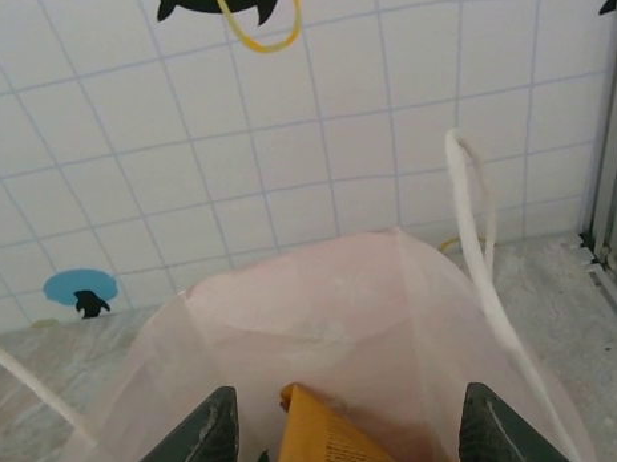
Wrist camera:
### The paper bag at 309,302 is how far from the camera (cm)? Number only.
26.0

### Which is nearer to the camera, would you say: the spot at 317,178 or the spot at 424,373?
spot at 424,373

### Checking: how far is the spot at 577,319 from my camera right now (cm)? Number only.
50.1

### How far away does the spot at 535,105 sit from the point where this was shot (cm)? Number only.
52.3

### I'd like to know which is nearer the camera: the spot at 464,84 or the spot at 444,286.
spot at 444,286

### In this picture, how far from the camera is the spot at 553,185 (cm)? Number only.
58.3

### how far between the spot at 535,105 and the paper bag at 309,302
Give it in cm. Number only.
39.0

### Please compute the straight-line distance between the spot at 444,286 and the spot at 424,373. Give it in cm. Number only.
7.6

